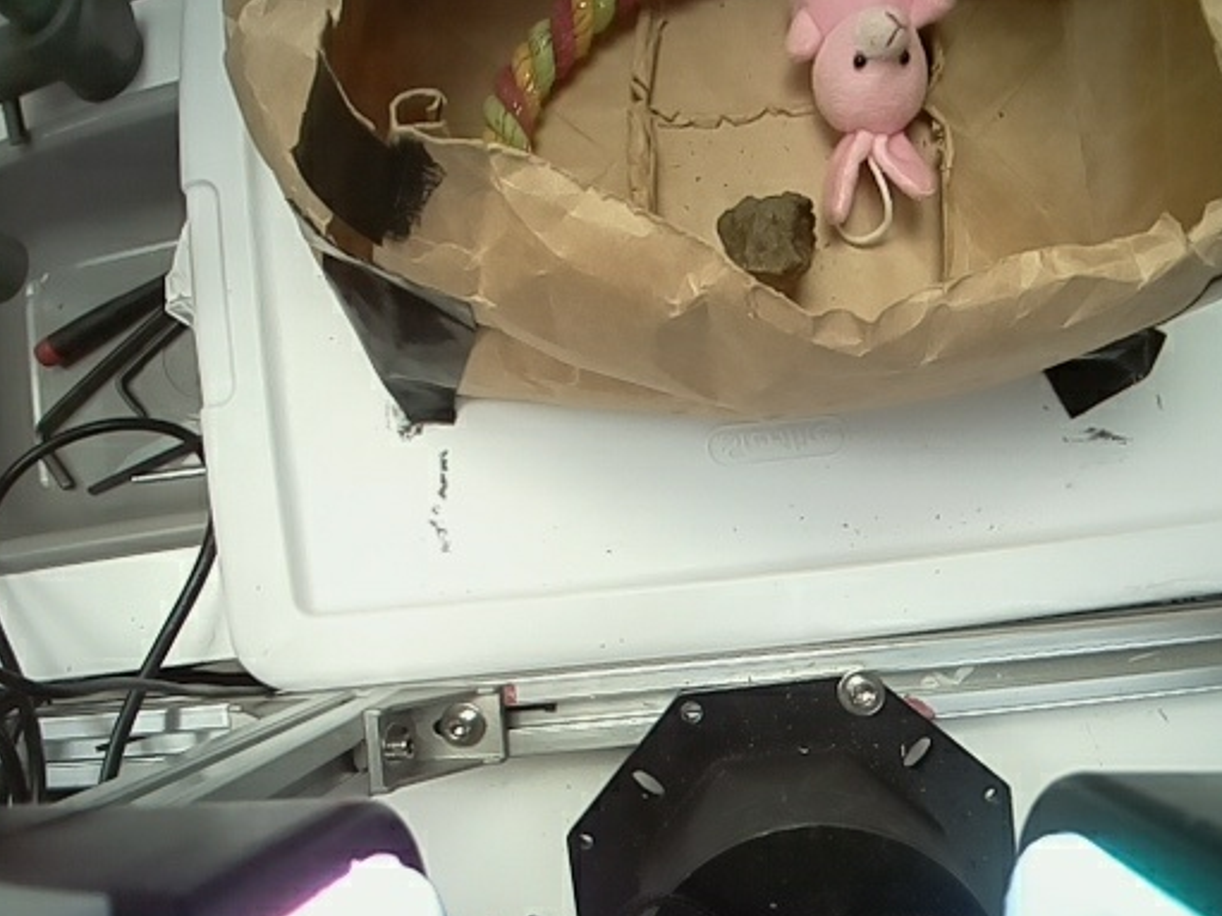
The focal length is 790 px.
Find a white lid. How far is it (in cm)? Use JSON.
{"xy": [759, 517], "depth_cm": 28.2}
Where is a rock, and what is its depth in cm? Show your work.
Position in the image: (764, 235)
Edges: (729, 209), (813, 255)
Apparent size = sqrt((813 - 729)^2 + (255 - 209)^2) = 96 px
Actual size: about 3.3 cm
Distance from the camera = focal length * actual size / apparent size = 790 * 3.3 / 96 = 27.2 cm
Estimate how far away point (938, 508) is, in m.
0.28
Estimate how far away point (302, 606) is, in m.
0.29
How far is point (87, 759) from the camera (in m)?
0.30
